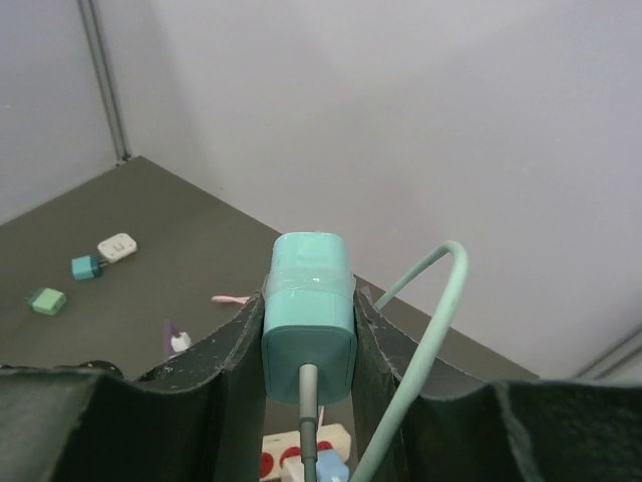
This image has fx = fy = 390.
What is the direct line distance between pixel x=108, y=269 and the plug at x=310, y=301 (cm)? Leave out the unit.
80.3
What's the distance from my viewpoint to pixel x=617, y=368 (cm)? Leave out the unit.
63.7
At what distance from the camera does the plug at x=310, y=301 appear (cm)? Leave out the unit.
11.6
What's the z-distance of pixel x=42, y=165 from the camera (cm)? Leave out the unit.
92.3
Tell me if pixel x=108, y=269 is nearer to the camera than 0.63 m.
no
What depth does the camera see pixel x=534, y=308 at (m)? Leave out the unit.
0.693
